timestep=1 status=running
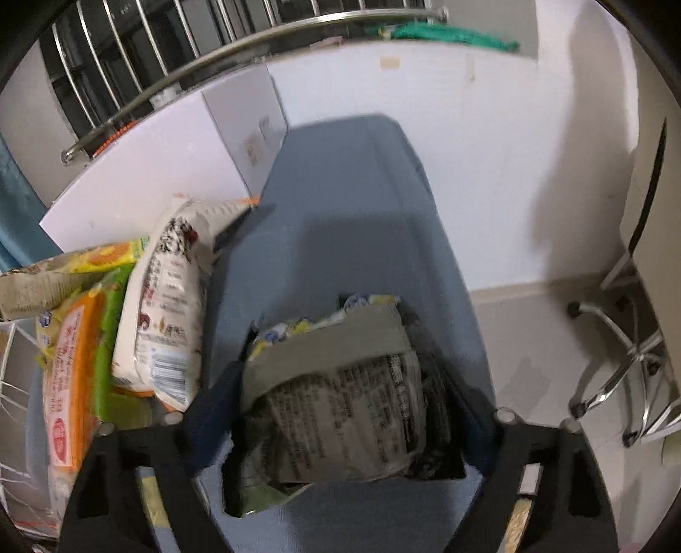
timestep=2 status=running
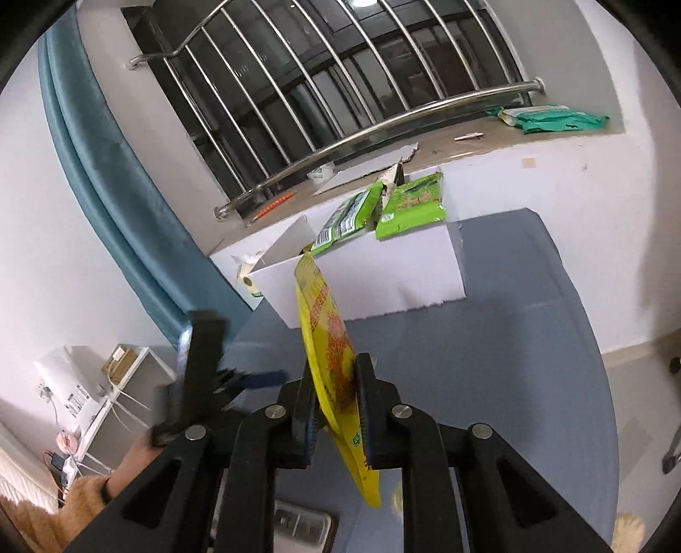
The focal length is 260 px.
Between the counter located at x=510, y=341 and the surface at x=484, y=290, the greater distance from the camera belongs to the surface at x=484, y=290.
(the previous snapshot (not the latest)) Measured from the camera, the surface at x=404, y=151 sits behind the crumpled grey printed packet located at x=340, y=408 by 17 centimeters.
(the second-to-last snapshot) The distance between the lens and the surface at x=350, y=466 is 7 centimeters.
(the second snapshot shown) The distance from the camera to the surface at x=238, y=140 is 94 centimeters.
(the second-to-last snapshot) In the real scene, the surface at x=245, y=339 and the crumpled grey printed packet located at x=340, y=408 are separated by 9 centimeters, point to point.
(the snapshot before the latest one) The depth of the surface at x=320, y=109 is 32 centimeters.
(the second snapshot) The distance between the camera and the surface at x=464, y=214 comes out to 43 centimeters.
